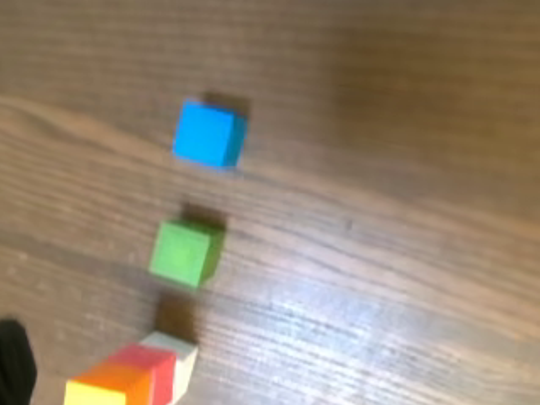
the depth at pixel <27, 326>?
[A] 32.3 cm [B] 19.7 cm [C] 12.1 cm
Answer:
[A]
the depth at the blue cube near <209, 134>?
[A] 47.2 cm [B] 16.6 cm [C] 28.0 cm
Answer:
[C]
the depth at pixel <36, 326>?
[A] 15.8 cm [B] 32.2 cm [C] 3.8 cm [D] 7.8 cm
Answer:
[B]
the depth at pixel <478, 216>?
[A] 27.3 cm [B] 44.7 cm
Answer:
[A]
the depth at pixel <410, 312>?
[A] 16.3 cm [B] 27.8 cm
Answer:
[B]
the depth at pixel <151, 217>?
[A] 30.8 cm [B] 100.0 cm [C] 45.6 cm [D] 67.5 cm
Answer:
[A]
